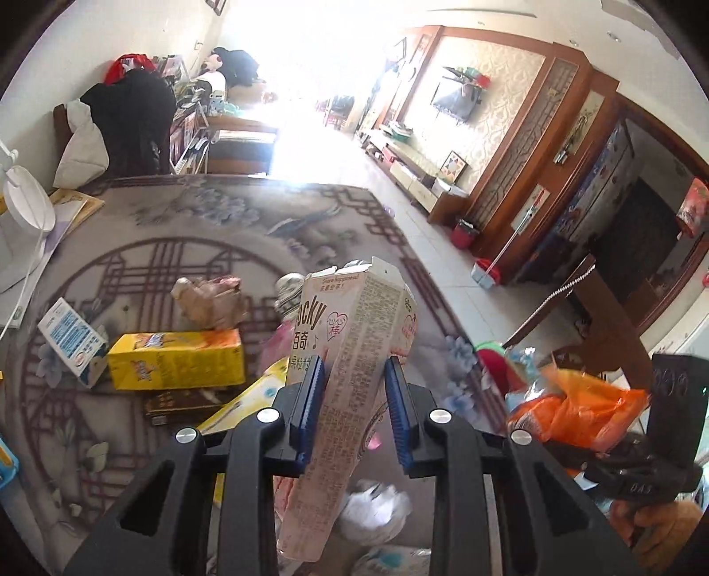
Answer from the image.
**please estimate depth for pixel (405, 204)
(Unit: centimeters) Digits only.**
264.8

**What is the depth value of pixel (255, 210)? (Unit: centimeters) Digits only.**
46.1

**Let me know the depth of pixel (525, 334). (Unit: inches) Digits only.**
24.5

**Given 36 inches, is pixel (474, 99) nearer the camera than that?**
No

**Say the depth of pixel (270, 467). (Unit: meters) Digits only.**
0.064

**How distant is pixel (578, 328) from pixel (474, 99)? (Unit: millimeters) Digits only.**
2814

